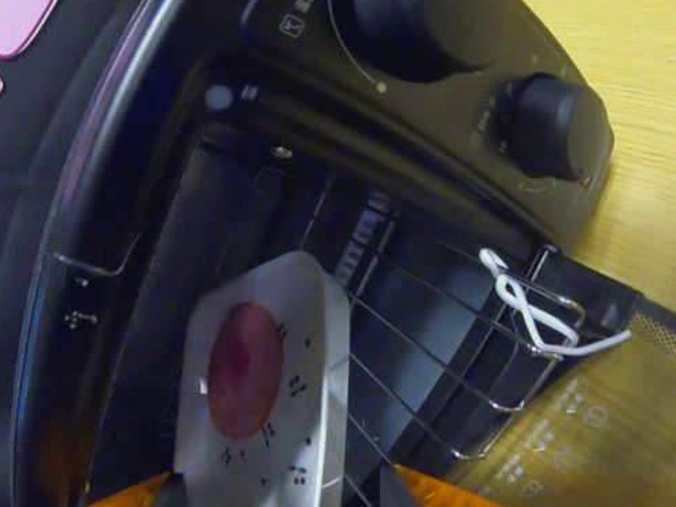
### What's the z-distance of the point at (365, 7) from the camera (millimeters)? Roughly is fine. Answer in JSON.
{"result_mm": 81}

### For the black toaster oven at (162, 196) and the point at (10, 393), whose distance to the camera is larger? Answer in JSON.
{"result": "point at (10, 393)"}

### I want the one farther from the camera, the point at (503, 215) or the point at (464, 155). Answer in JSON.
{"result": "point at (503, 215)"}

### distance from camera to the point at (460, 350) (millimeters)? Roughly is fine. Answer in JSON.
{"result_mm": 179}

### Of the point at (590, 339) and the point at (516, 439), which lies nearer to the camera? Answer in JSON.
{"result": "point at (590, 339)"}

